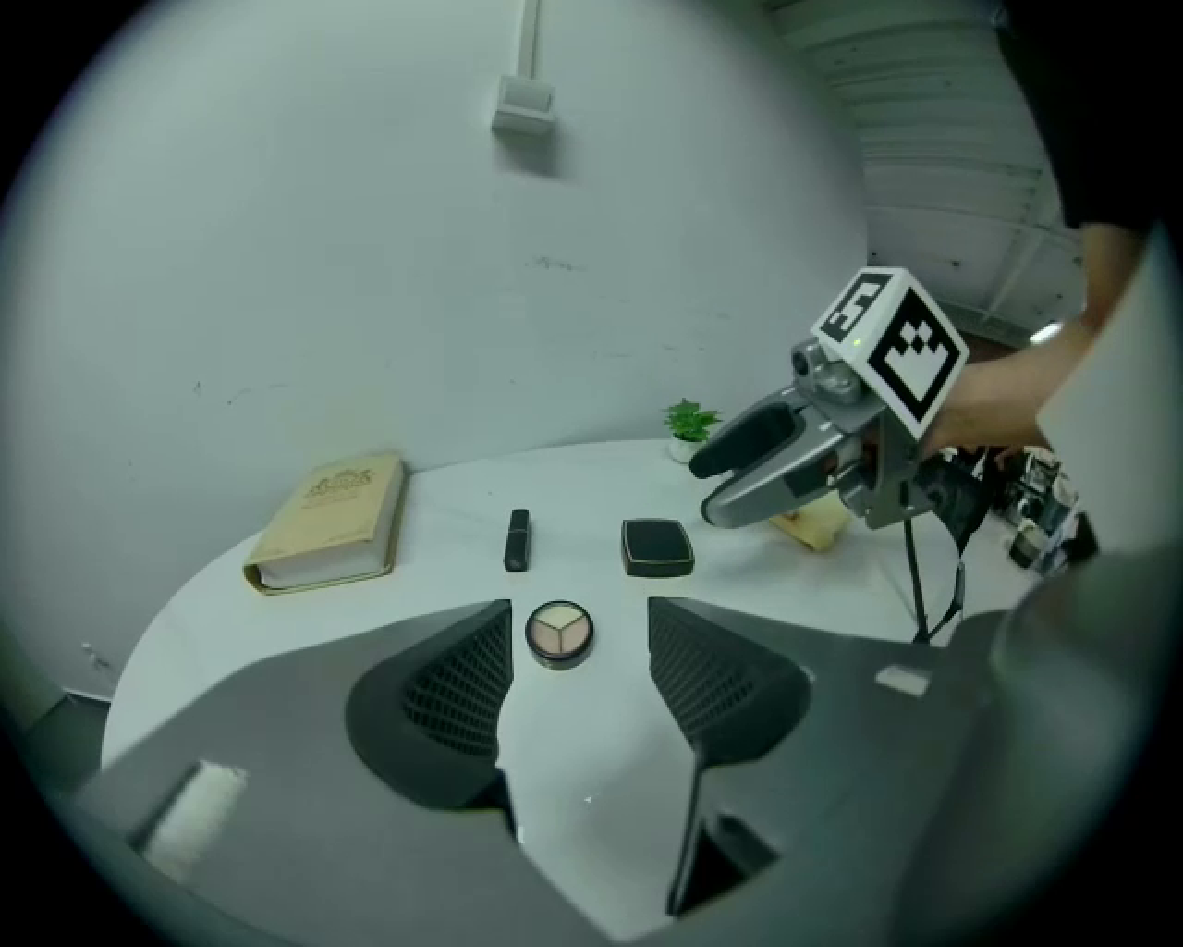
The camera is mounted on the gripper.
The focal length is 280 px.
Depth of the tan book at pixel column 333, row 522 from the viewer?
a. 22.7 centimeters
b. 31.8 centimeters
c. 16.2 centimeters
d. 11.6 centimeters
a
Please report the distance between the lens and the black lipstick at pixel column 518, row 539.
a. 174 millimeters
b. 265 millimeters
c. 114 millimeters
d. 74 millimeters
b
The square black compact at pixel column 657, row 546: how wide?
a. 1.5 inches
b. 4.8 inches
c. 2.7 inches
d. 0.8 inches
c
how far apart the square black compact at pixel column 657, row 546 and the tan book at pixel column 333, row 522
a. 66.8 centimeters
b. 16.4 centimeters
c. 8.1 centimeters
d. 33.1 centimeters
d
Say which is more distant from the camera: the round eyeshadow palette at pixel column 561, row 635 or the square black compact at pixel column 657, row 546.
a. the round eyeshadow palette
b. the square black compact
b
